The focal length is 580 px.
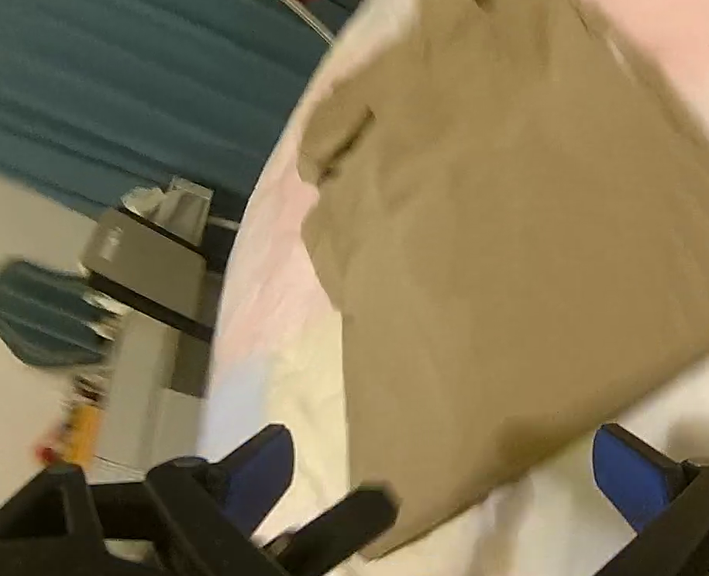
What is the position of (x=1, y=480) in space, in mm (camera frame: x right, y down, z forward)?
(-1085, 553, 1427)

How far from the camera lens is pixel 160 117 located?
185.5 centimetres

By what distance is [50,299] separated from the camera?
1.850 m

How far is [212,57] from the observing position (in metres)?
1.707

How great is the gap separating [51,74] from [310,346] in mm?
1806

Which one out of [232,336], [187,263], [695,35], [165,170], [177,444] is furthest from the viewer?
[165,170]

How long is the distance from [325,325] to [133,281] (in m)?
1.188

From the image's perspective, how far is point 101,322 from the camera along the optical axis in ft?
6.263

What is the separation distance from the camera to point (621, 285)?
185 millimetres

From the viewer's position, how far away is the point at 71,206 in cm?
212.0

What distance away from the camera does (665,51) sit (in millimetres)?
205

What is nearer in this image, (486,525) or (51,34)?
(486,525)

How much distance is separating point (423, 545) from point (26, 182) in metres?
2.301

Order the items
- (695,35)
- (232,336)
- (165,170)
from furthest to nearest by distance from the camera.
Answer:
(165,170) > (232,336) > (695,35)

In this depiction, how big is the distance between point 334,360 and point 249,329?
0.243m

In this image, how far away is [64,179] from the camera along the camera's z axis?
6.644 feet

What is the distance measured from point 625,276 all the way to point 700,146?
0.056 meters

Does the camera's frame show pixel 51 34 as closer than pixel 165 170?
Yes

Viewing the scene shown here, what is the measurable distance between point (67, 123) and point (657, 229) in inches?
82.98

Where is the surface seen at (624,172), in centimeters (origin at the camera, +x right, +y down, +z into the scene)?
(10.2, -4.5, 20.0)

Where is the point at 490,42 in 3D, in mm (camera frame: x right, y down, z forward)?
(79, -152, 326)

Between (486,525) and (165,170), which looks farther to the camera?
(165,170)

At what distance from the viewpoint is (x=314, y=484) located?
0.359m
